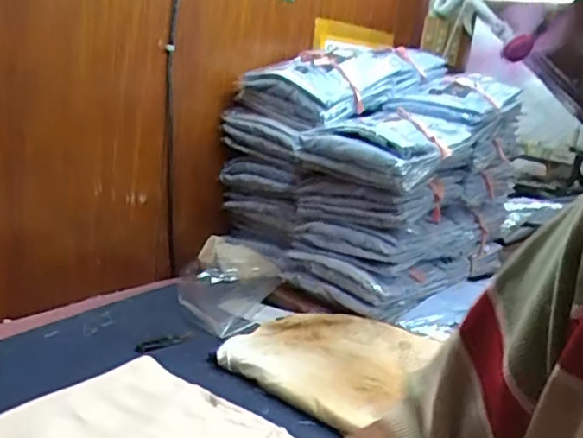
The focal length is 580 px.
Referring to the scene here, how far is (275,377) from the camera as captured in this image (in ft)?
2.599

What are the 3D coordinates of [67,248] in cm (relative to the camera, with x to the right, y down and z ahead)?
(-45.2, 5.9, 116.2)

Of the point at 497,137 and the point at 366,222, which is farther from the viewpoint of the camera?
the point at 497,137

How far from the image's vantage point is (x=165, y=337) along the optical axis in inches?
36.44

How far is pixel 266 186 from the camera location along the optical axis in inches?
45.71

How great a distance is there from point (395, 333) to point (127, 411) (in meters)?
0.433

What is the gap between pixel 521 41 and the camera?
1627 mm

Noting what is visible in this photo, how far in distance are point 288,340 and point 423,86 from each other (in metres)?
0.711

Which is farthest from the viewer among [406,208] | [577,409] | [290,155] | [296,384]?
[290,155]

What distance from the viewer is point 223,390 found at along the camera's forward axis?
779 millimetres

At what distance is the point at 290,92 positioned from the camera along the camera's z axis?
3.561ft

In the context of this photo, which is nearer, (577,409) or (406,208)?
(577,409)

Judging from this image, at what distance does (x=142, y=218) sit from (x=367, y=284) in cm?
52.7

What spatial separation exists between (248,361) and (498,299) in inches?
22.82

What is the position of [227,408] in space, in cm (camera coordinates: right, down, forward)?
(-8.1, 24.1, 73.4)

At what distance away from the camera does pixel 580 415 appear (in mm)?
224

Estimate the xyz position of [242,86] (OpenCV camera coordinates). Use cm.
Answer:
(-9.9, -26.5, 115.4)

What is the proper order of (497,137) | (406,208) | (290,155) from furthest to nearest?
(497,137) → (290,155) → (406,208)

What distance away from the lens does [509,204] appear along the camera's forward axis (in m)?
1.904

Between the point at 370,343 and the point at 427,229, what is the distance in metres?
0.247

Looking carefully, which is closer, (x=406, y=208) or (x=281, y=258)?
(x=406, y=208)

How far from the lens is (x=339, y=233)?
1009mm

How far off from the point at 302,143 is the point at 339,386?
438 mm
